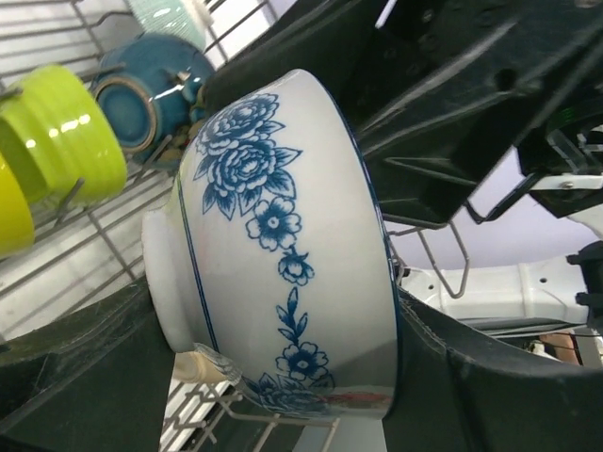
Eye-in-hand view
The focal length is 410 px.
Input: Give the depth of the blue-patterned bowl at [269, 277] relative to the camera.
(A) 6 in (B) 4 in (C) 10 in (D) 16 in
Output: (B) 4 in
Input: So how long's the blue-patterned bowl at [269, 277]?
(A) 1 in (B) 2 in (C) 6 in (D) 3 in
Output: (D) 3 in
